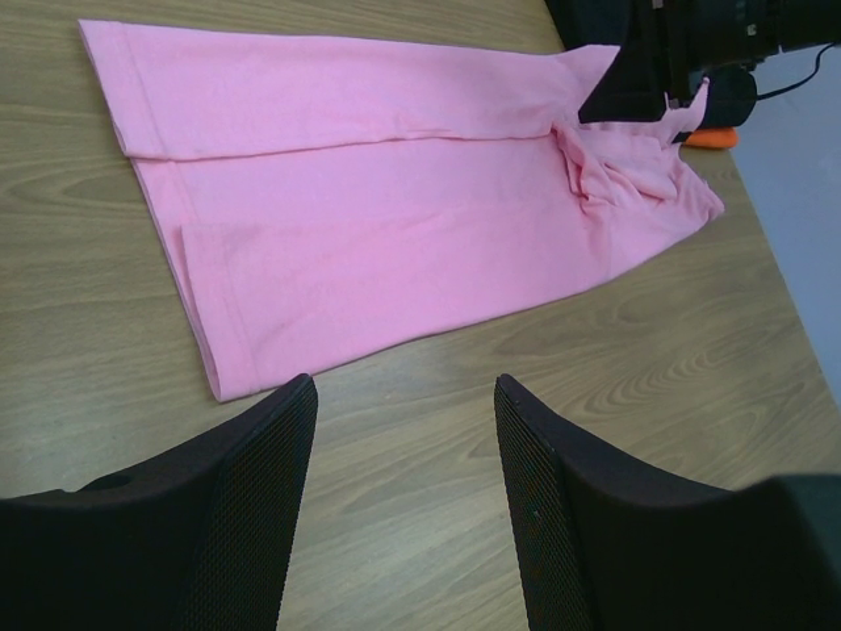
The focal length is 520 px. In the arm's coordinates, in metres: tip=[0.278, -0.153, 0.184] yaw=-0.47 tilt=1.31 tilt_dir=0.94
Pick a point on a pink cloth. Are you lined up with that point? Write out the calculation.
Pink cloth: pixel (358, 197)
Going straight down, the gripper lands at: (262, 450)
Error right in the image ≈ 0.048 m
Error up in the image ≈ 0.182 m
Image right, in the arm's axes = (cos(yaw), sin(yaw)) = (cos(-0.47), sin(-0.47)) = (0.892, -0.453)
Image up, in the arm's axes = (-sin(yaw), cos(yaw)) = (0.453, 0.892)
Move = error right × image right + error up × image up = 0.048 × (0.892, -0.453) + 0.182 × (0.453, 0.892) = (0.125, 0.141) m
Target = tip + move = (0.278, -0.153) + (0.125, 0.141) = (0.403, -0.012) m
Distance to move = √(0.125² + 0.141²) = 0.188 m
Lined up (within 0.02 m)? 0.188 ≥ 0.02, so no
